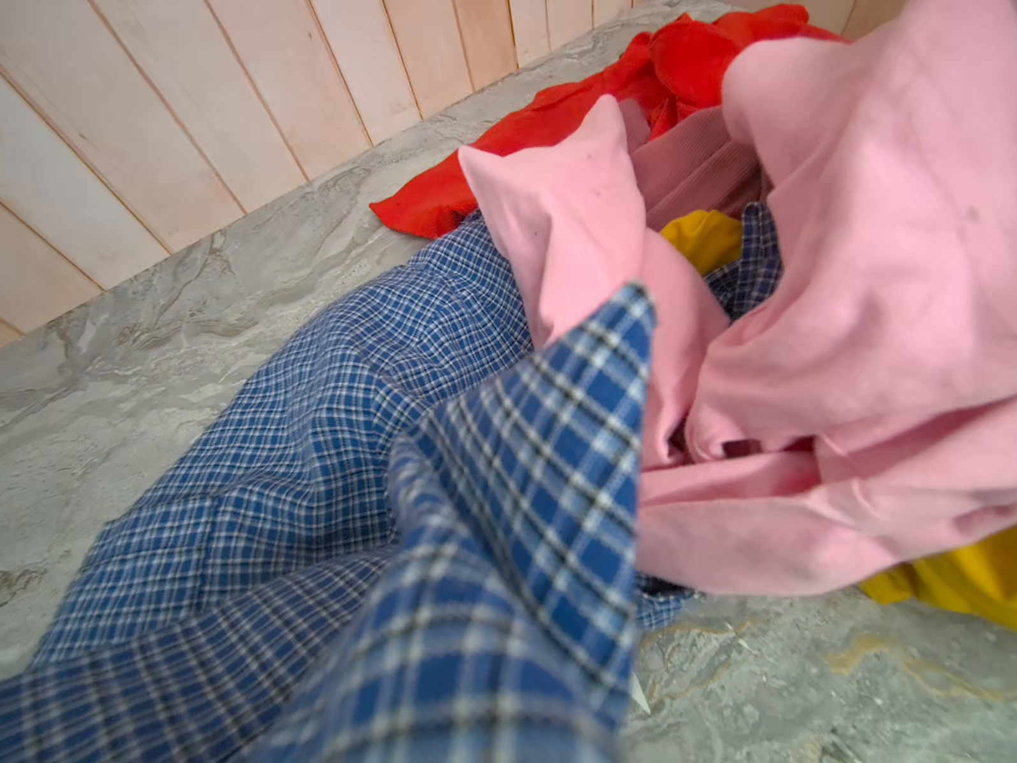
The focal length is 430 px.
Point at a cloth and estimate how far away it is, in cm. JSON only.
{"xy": [669, 67], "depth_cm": 23.8}
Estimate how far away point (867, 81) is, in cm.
10.6
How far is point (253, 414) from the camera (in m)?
0.193
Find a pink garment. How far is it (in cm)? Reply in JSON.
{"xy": [936, 377], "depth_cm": 9.1}
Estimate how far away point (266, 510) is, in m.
0.164
